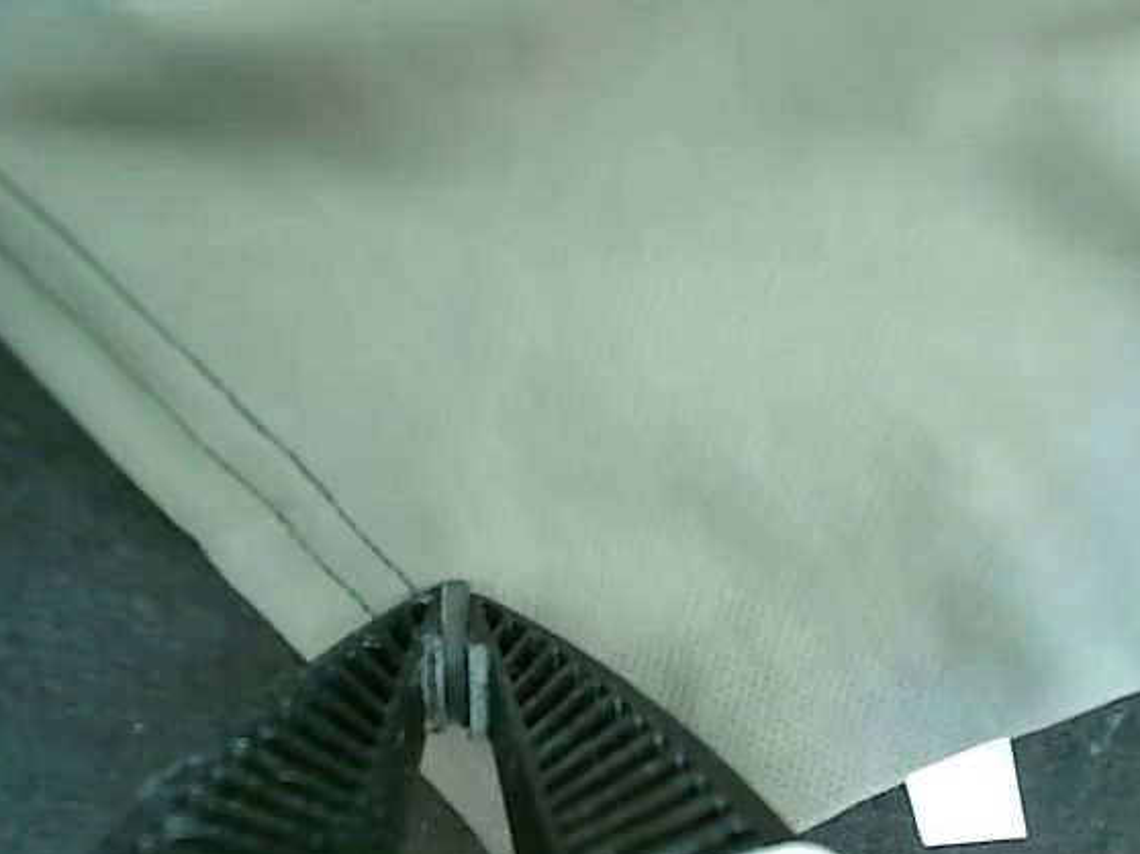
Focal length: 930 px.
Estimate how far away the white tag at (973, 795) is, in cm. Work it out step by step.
Physical size ≈ 1.9 cm
Opposite edges: (911, 807), (1017, 787)
Size in the image = √((1017 − 911)² + (807 − 787)²) = 108 px
Distance from the camera = focal length × physical size ÷ size in the image = 930 × 1.9 ÷ 108 = 16.4 cm
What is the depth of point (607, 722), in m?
0.112
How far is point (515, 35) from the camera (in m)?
0.131
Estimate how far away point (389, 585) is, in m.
0.145
